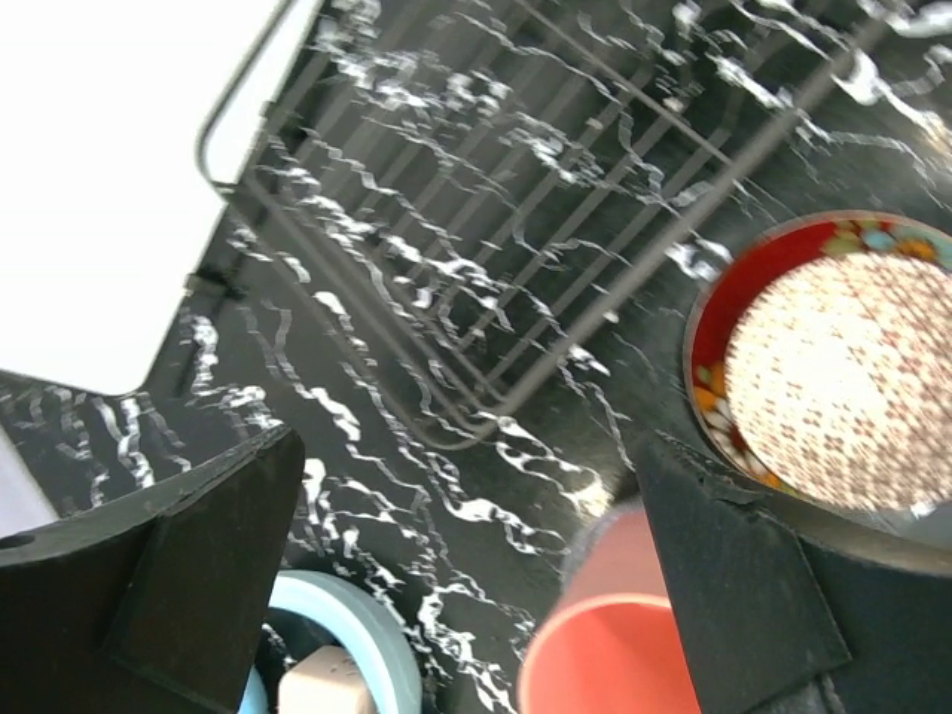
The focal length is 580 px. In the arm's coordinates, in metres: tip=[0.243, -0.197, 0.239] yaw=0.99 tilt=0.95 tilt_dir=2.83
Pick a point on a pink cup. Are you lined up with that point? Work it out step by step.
Pink cup: pixel (606, 655)
Going straight down, the gripper lands at: (597, 406)
Offset right in the image: about 0.021 m
Offset up in the image: about -0.102 m
Image right, in the arm's axes = (cos(yaw), sin(yaw)) = (cos(0.99), sin(0.99)) = (0.549, 0.836)
Image up, in the arm's axes = (-sin(yaw), cos(yaw)) = (-0.836, 0.549)
Move = offset right * image right + offset up * image up = 0.021 * (0.549, 0.836) + (-0.102) * (-0.836, 0.549) = (0.097, -0.038) m
Target = tip + move = (0.243, -0.197) + (0.097, -0.038) = (0.340, -0.235) m
Length of the move = sqrt(0.097^2 + (-0.038)^2) = 0.104 m
Lined up (within 0.02 m)? 0.104 >= 0.02, so no
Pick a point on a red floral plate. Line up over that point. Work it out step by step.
Red floral plate: pixel (818, 237)
Going straight down, the gripper lands at: (597, 406)
Offset right in the image: about 0.121 m
Offset up in the image: about 0.096 m
Image right, in the arm's axes = (cos(yaw), sin(yaw)) = (cos(0.99), sin(0.99)) = (0.549, 0.836)
Image up, in the arm's axes = (-sin(yaw), cos(yaw)) = (-0.836, 0.549)
Move = offset right * image right + offset up * image up = 0.121 * (0.549, 0.836) + 0.096 * (-0.836, 0.549) = (-0.014, 0.154) m
Target = tip + move = (0.243, -0.197) + (-0.014, 0.154) = (0.229, -0.043) m
Length of the move = sqrt((-0.014)^2 + 0.154^2) = 0.155 m
Already lined up (within 0.02 m)? 0.155 >= 0.02, so no
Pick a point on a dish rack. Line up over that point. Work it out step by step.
Dish rack: pixel (484, 167)
Going straight down, the gripper lands at: (597, 406)
Offset right in the image: about -0.079 m
Offset up in the image: about 0.162 m
Image right, in the arm's axes = (cos(yaw), sin(yaw)) = (cos(0.99), sin(0.99)) = (0.549, 0.836)
Image up, in the arm's axes = (-sin(yaw), cos(yaw)) = (-0.836, 0.549)
Move = offset right * image right + offset up * image up = -0.079 * (0.549, 0.836) + 0.162 * (-0.836, 0.549) = (-0.179, 0.023) m
Target = tip + move = (0.243, -0.197) + (-0.179, 0.023) = (0.064, -0.174) m
Length of the move = sqrt((-0.179)^2 + 0.023^2) = 0.180 m
Already lined up (within 0.02 m)? 0.180 >= 0.02, so no
